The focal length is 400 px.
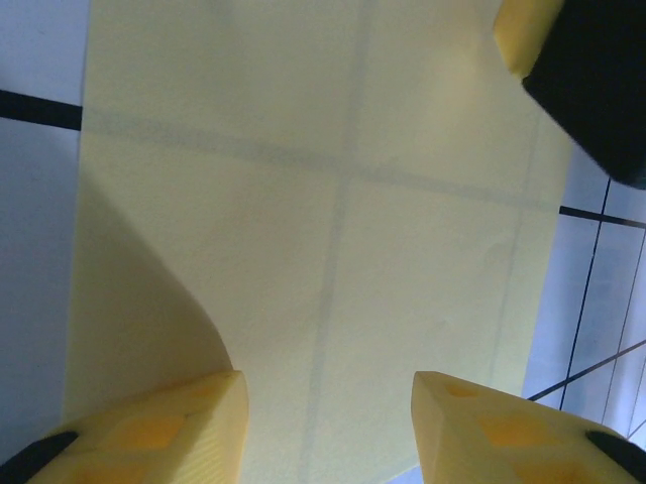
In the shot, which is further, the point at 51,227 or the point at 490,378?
the point at 490,378

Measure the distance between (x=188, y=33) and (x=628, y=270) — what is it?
325mm

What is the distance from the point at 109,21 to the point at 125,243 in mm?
37

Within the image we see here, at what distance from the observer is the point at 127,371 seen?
3.04 inches

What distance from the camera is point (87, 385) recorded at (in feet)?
0.240

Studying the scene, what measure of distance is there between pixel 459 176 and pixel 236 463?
10.7 centimetres

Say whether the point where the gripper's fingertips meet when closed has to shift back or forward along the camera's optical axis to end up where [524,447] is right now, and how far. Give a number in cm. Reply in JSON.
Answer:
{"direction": "back", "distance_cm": 3.3}

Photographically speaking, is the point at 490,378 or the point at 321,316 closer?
the point at 321,316

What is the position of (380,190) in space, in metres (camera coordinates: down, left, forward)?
(-0.015, -0.016, 0.111)

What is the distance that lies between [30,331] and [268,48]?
69 millimetres

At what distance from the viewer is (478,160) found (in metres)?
0.139

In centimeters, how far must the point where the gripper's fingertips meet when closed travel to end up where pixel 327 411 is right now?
2.5

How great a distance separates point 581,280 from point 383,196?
0.577ft

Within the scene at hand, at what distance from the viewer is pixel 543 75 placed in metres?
0.094

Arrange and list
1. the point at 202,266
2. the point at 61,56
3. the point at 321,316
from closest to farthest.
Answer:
the point at 61,56 → the point at 202,266 → the point at 321,316

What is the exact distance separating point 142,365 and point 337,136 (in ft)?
0.221

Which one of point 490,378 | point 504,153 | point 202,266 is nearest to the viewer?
point 202,266

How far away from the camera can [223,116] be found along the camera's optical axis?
80 mm

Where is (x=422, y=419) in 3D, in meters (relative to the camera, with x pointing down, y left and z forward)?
(0.038, -0.022, 0.086)

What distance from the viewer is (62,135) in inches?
2.52

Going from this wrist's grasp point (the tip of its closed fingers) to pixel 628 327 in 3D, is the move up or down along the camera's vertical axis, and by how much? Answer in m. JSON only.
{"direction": "down", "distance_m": 0.031}

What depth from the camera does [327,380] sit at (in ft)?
0.367

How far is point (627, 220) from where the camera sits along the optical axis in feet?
0.849

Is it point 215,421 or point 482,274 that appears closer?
point 215,421

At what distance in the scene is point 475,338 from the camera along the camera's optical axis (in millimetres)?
160

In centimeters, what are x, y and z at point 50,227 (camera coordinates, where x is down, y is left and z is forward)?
(-0.3, 4.5, 6.5)

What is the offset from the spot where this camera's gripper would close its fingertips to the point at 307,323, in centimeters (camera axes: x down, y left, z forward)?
(-1.4, 0.5, 1.0)
